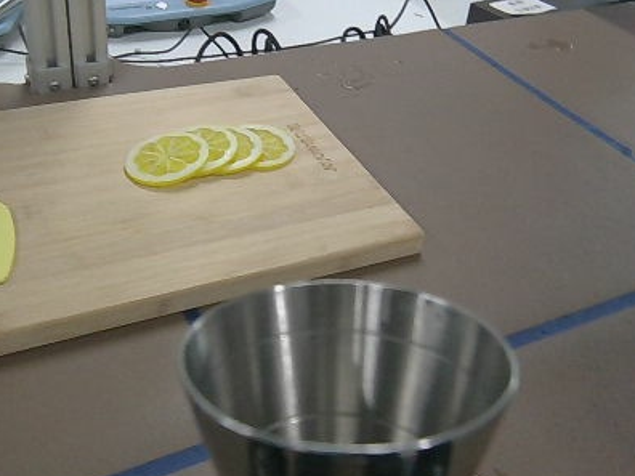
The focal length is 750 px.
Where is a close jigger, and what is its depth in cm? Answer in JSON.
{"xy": [348, 398], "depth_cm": 14.0}
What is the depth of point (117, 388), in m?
0.38
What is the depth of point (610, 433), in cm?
37.8
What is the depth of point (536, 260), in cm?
49.0
